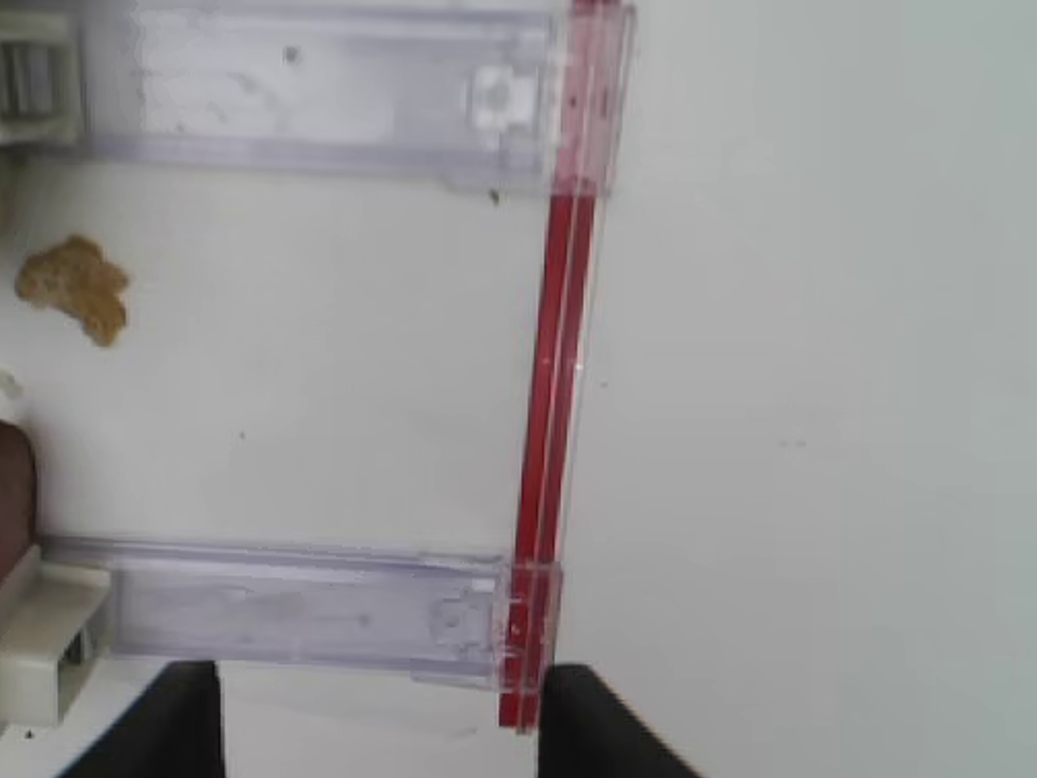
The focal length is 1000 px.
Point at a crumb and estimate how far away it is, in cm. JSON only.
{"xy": [73, 279], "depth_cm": 23.6}
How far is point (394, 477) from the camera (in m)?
0.252
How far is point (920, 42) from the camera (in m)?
0.208
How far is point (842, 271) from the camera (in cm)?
22.6
